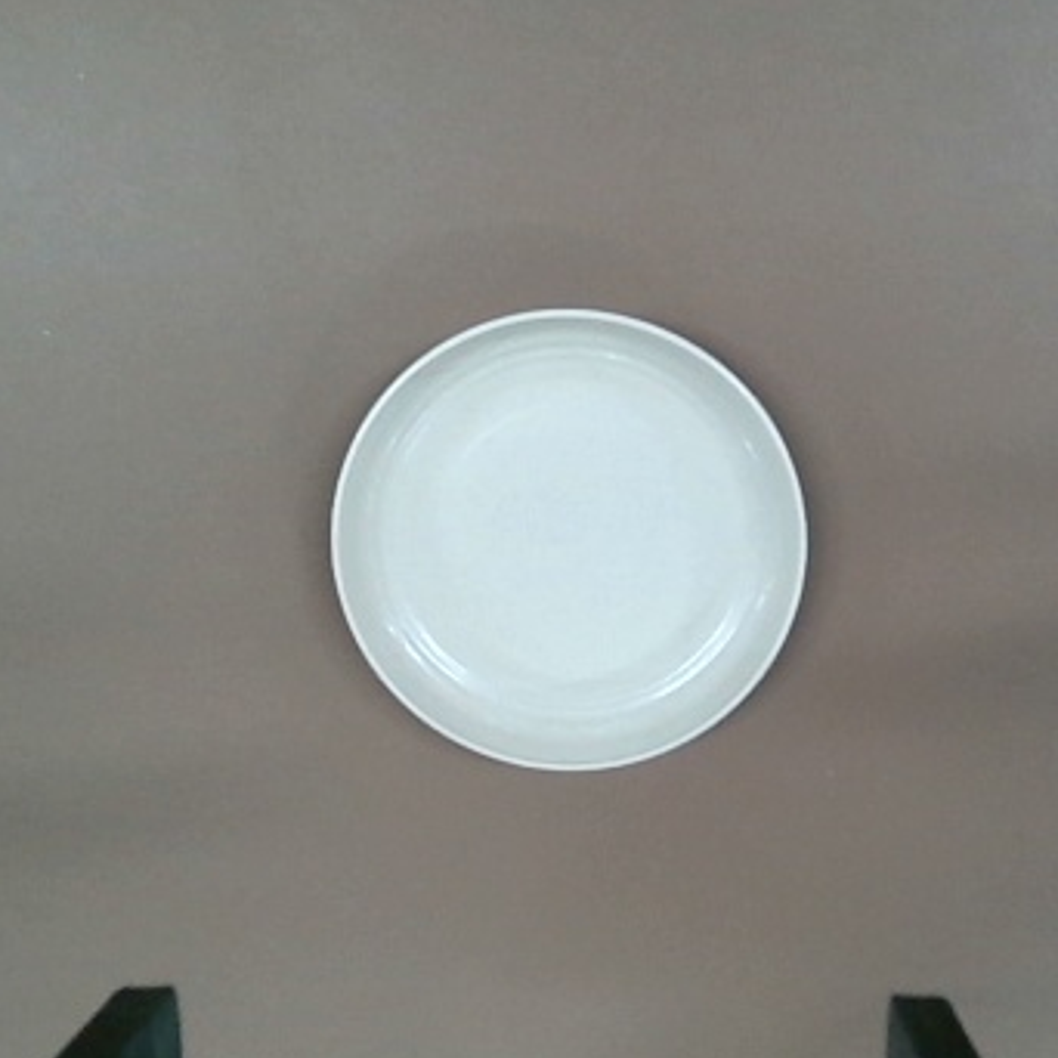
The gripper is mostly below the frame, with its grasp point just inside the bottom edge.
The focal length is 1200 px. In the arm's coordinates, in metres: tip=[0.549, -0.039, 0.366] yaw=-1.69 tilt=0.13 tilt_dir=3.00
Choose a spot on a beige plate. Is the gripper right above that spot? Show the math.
Beige plate: pixel (567, 539)
Going straight down, the gripper lands at: (591, 522)
Gap right in the image ≈ -0.011 m
Gap up in the image ≈ -0.007 m
Image right, in the arm's axes = (cos(yaw), sin(yaw)) = (cos(-1.69), sin(-1.69)) = (-0.119, -0.993)
Image up, in the arm's axes = (-sin(yaw), cos(yaw)) = (0.993, -0.119)
Move = gap right · image right + gap up · image up = -0.011 · (-0.119, -0.993) + (-0.007) · (0.993, -0.119) = (-0.006, 0.012) m
New position = tip + move = (0.549, -0.039) + (-0.006, 0.012) = (0.543, -0.027) m
Length of the move = √((-0.006)² + 0.012²) = 0.013 m
Lined up (within 0.02 m)? 0.013 < 0.02, so yes
